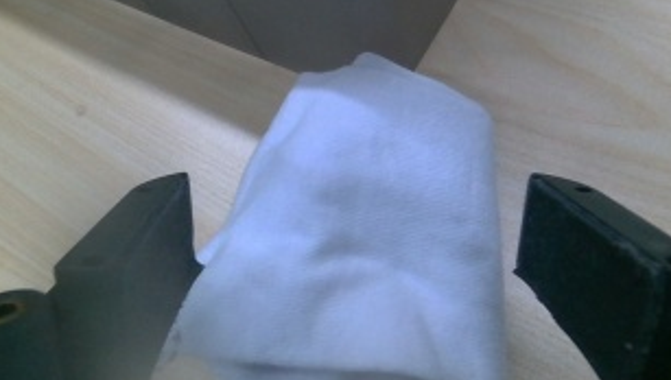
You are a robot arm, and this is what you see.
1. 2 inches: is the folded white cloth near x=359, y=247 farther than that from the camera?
yes
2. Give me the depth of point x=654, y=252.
roughly 6.9 centimetres
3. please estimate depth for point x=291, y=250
roughly 12.9 centimetres
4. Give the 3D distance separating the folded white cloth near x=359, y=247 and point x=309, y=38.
roughly 6.8 centimetres
